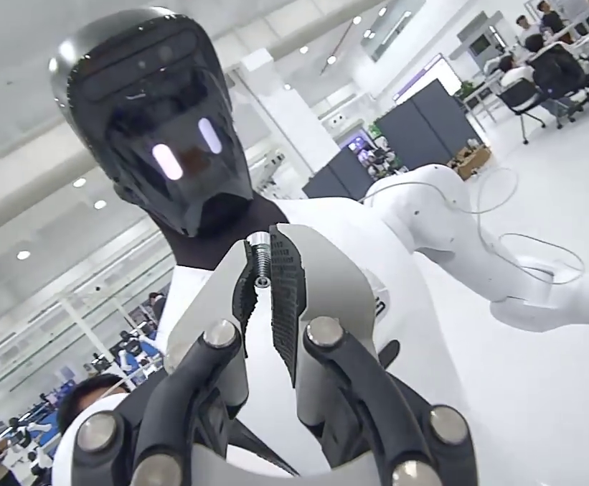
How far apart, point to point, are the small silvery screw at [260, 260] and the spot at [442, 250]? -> 0.42 meters
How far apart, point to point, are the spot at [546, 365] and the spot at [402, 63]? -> 6.11 meters
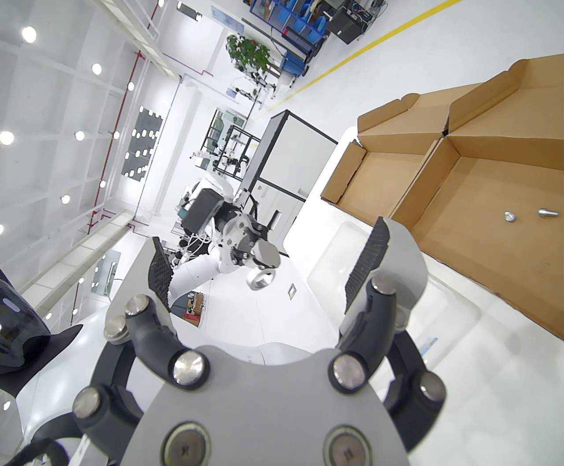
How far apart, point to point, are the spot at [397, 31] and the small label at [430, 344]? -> 3.10 meters
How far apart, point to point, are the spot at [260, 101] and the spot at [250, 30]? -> 1.53 meters
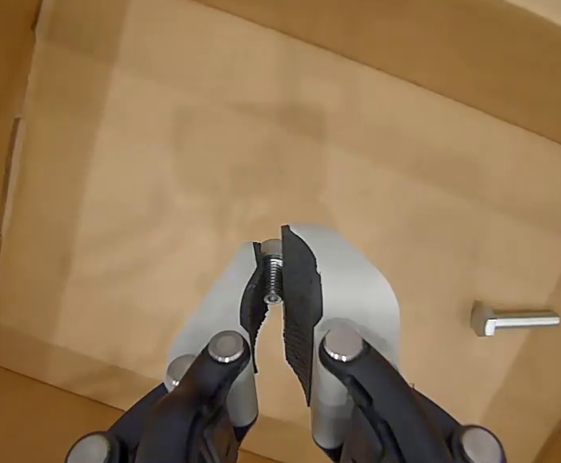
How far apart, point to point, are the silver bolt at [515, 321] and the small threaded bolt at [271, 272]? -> 0.12 meters
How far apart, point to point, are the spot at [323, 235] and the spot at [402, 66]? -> 0.09 meters
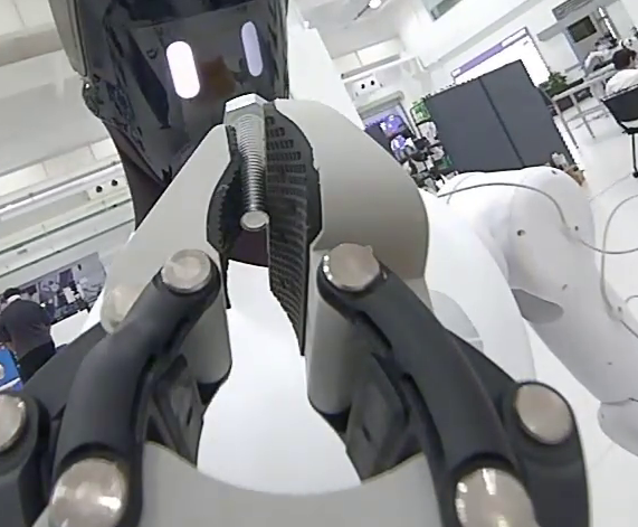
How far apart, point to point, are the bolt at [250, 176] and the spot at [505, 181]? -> 0.38 meters
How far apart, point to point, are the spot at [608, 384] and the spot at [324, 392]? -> 0.55 meters
